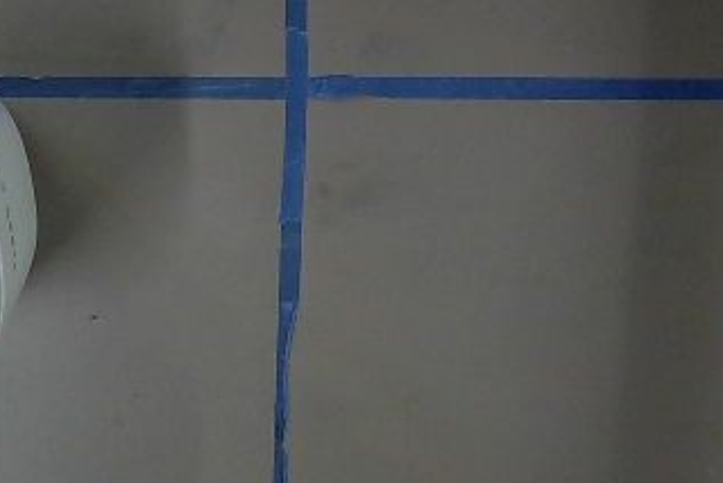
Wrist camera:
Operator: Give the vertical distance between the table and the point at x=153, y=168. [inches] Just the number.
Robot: 0.0
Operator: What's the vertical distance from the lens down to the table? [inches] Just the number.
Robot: 18.7
